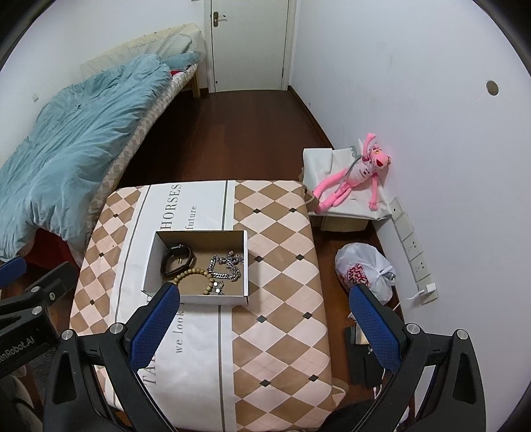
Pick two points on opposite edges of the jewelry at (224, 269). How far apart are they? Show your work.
Actual span ~ 5.4 cm
Edge pixels: (222, 279), (228, 252)
Apparent span = sqrt((228 - 222)**2 + (279 - 252)**2) = 28 px
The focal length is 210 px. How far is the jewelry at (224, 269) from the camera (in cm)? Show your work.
Distance = focal length * actual span / apparent span = 210 * 5.4 / 28 = 40.5 cm
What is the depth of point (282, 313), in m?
0.345
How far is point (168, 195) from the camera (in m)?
0.489
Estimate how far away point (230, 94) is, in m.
1.964
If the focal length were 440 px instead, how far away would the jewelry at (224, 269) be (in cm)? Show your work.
Distance = focal length * actual span / apparent span = 440 * 5.4 / 28 = 84.9 cm
